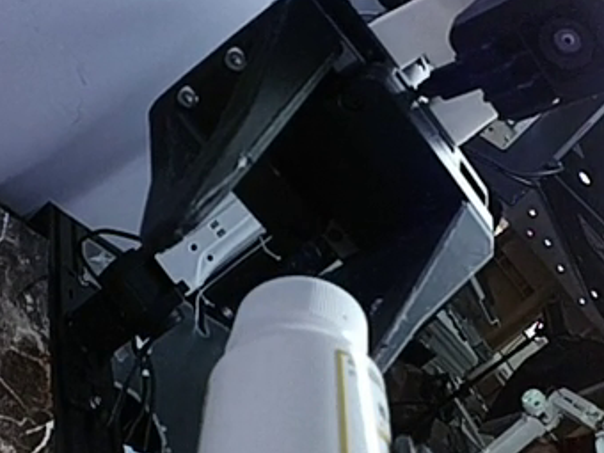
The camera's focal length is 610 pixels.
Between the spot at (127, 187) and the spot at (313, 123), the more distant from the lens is the spot at (127, 187).
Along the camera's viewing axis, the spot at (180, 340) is eighty-three centimetres out.
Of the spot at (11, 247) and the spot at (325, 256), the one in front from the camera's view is the spot at (325, 256).
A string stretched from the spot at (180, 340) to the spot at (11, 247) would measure twenty-nine centimetres.
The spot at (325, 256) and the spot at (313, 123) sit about five centimetres from each other.
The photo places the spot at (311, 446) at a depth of eight centimetres.
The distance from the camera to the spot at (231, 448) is nine centimetres.
